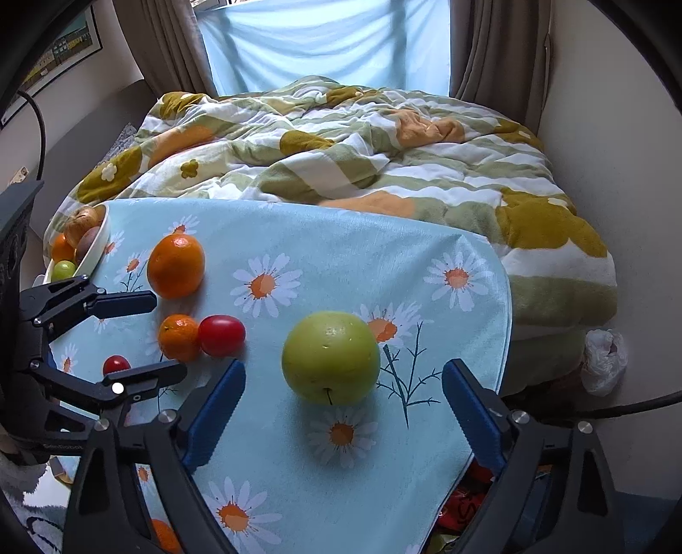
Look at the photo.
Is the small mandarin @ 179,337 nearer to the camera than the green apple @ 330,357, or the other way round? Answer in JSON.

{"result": "green apple"}

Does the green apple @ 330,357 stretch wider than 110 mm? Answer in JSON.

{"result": false}

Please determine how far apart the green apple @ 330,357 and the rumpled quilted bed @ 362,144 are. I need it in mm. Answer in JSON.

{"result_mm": 549}

